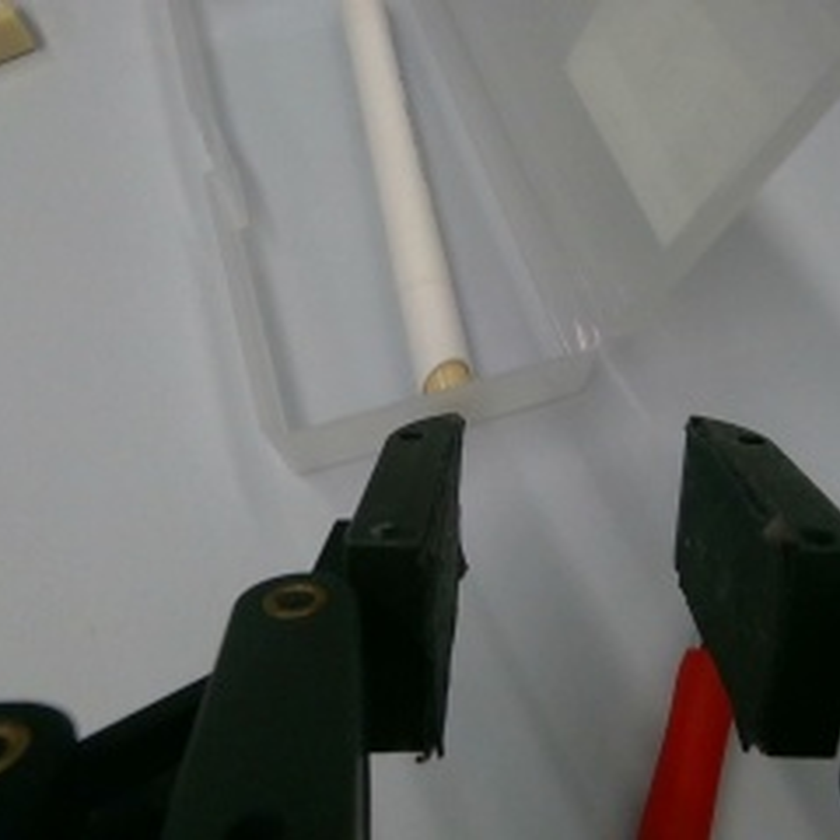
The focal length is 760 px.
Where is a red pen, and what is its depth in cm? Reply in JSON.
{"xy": [684, 750], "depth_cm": 13.5}
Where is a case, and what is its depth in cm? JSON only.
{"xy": [281, 264], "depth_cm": 19.0}
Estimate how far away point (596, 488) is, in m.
0.17
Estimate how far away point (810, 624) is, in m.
0.07
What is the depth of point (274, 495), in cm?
16.3
